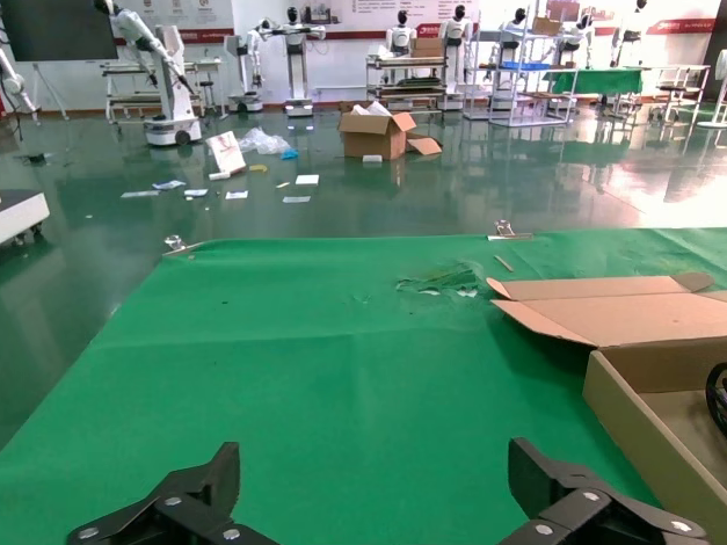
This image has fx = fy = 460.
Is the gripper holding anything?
No, the black gripper jaws are open and empty.

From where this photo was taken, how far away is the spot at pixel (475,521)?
1.0 feet

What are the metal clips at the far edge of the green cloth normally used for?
Clamping things in place

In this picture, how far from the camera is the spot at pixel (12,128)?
17.2 feet

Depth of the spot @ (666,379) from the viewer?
1.3 feet

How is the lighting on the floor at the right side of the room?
It is very bright there, with strong glare reflecting off the shiny floor.

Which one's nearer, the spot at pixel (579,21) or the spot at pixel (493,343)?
The spot at pixel (493,343)

